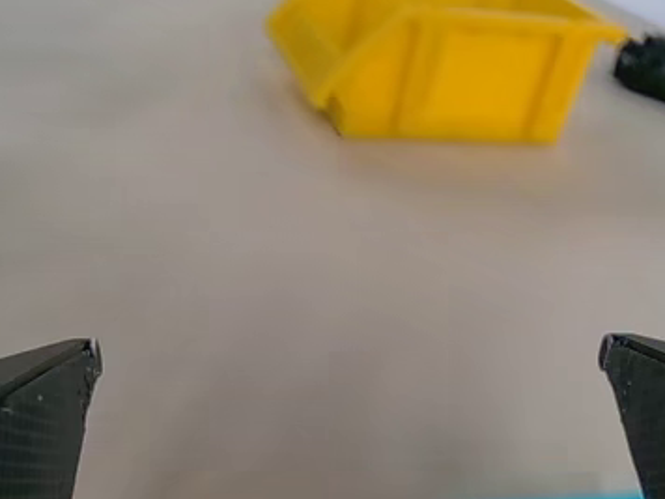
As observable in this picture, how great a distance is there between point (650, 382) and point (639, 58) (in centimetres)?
52.9

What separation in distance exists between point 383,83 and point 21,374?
0.331 m

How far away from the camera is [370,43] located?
0.371 m

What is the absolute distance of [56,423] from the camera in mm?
85

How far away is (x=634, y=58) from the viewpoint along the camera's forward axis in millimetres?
563

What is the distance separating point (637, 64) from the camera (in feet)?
1.842

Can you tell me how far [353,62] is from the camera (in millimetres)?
375

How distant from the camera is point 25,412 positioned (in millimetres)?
76

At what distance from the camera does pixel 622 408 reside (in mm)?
100

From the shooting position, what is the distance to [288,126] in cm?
41.1

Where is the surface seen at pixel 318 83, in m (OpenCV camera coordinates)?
(-0.007, -0.085, 0.389)

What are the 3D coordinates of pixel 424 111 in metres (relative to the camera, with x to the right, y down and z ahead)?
(0.050, -0.074, 0.408)

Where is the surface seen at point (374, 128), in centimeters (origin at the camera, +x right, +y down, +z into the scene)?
(2.3, -6.5, 40.7)

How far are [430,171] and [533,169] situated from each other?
0.219ft

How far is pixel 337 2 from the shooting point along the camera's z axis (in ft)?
1.541
